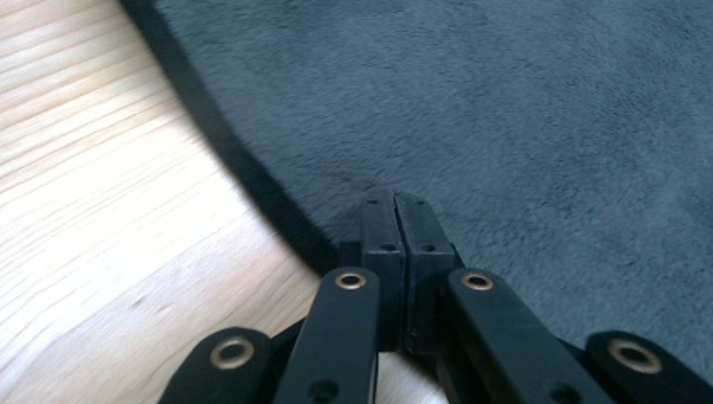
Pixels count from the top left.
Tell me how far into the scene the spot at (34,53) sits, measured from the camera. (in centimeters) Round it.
12 centimeters
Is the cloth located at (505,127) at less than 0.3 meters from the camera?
yes
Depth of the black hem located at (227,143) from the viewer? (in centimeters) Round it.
12 centimeters
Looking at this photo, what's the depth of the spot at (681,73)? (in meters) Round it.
0.19 meters
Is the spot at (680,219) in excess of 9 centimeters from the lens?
yes
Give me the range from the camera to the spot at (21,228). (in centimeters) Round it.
10 centimeters
